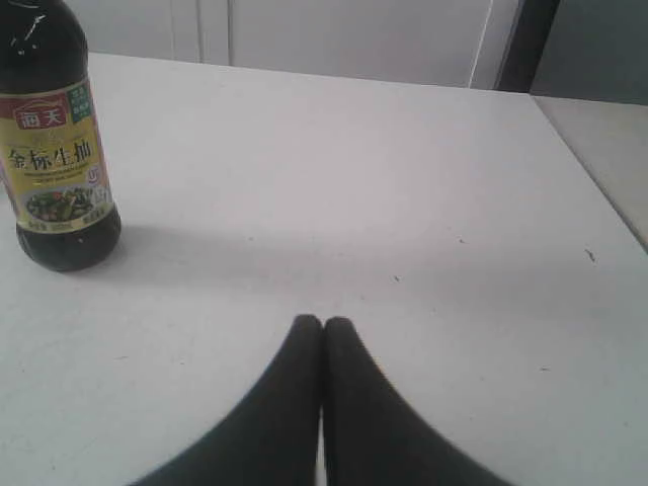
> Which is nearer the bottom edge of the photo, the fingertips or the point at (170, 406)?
the point at (170, 406)
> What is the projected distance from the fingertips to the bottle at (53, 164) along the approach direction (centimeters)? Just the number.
19.3
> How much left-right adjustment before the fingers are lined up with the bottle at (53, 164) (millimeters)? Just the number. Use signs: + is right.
-158
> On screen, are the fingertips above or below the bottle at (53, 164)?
below
